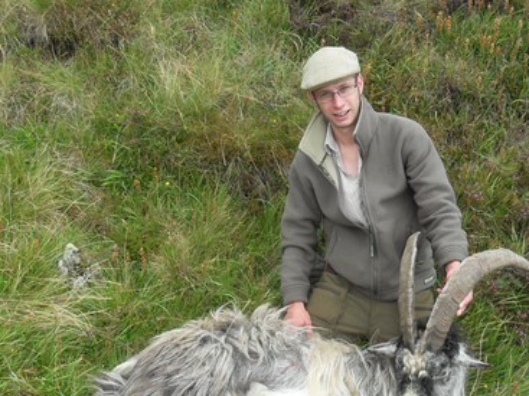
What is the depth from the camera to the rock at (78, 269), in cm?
480.5
